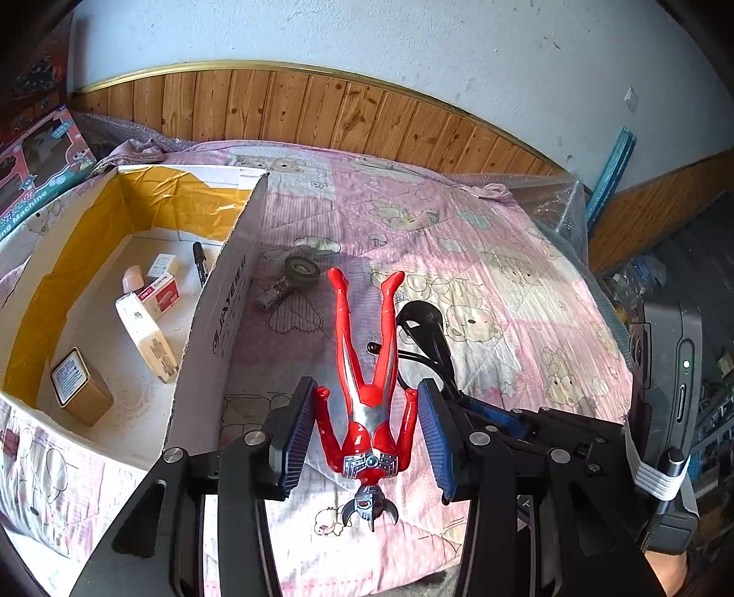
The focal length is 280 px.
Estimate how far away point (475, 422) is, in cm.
14.4
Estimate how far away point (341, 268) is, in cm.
38.5
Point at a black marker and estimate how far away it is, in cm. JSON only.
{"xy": [200, 257], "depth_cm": 30.5}
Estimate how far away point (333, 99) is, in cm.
52.9
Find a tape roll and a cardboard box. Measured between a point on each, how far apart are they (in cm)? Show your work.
Tape roll: at (302, 272), depth: about 34.7 cm
Cardboard box: at (141, 212), depth: about 27.7 cm
Difference across the image: about 24.3 cm
Depth difference = 34.7 - 27.7 = 7.0 cm
Total distance = sqrt(difference across the image^2 + depth difference^2) = sqrt(24.3^2 + 7.0^2) = 25.3 cm
